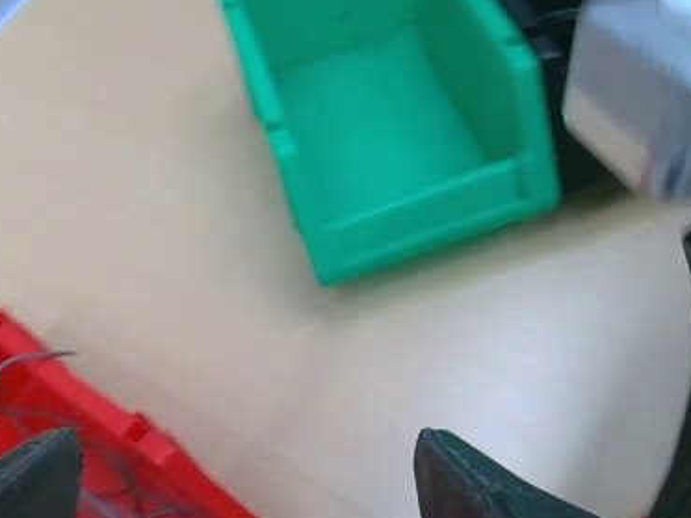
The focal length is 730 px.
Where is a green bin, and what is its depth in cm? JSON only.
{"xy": [394, 82], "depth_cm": 42.5}
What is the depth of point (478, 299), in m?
0.36
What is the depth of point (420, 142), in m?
0.40
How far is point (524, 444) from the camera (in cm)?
32.3
